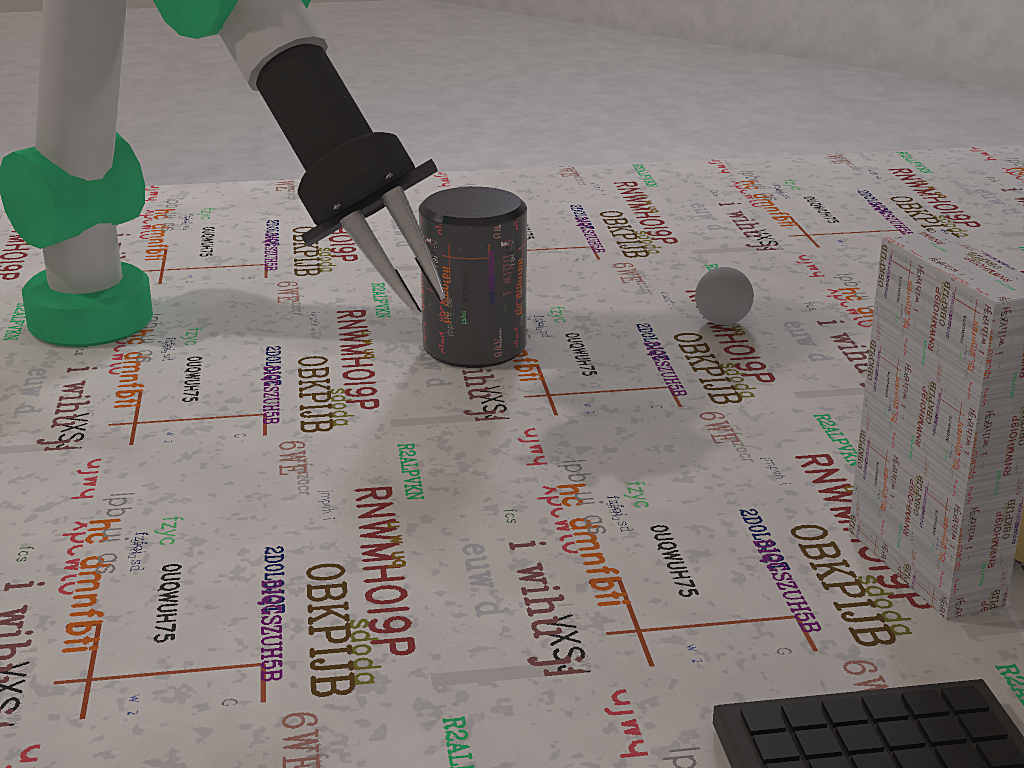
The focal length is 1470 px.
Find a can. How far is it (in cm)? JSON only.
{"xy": [475, 276], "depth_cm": 99.1}
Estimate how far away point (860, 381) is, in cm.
100.5
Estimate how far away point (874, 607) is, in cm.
76.4
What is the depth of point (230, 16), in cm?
85.4
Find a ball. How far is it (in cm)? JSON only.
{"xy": [724, 295], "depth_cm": 106.5}
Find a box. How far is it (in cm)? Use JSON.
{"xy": [943, 422], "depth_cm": 72.8}
